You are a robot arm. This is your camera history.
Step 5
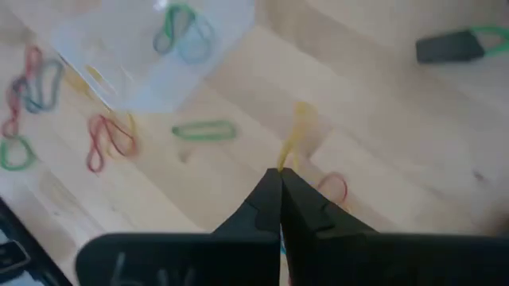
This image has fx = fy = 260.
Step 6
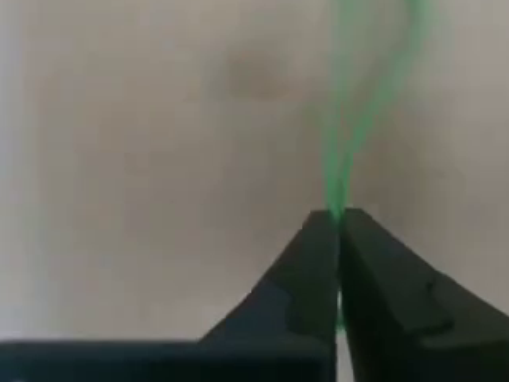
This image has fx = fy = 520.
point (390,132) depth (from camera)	4.4in
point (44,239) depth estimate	4.9in
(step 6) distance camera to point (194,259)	4.8in
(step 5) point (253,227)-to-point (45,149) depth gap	12.3in
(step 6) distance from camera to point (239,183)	4.6in
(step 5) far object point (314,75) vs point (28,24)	point (28,24)
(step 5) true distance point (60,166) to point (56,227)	3.4in
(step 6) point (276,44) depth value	4.3in
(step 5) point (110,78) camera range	13.9in
